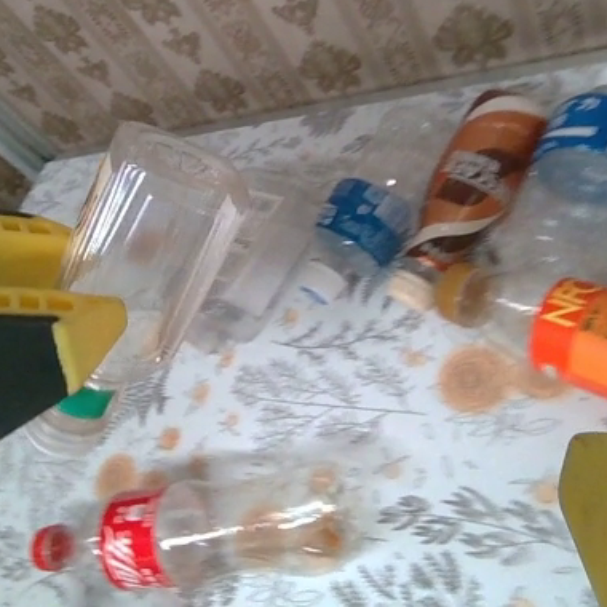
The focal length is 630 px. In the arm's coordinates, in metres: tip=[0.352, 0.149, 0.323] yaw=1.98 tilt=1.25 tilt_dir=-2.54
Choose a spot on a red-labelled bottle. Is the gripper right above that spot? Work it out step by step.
Red-labelled bottle: at (210, 535)
Spot straight below the gripper: below the picture
Gap right in the picture ≈ -0.181 m
Gap up in the picture ≈ 0.090 m
Picture right, in the arm's axes = (cos(yaw), sin(yaw)) = (cos(1.98), sin(1.98)) = (-0.398, 0.917)
Picture up, in the arm's axes = (-sin(yaw), cos(yaw)) = (-0.917, -0.398)
Move = gap right · picture right + gap up · picture up = -0.181 · (-0.398, 0.917) + 0.090 · (-0.917, -0.398) = (-0.010, -0.202) m
Goal = tip + move = (0.352, 0.149) + (-0.010, -0.202) = (0.342, -0.053) m
Distance to move = √((-0.010)² + (-0.202)²) = 0.202 m
Lined up (within 0.02 m)? 0.202 ≥ 0.02, so no
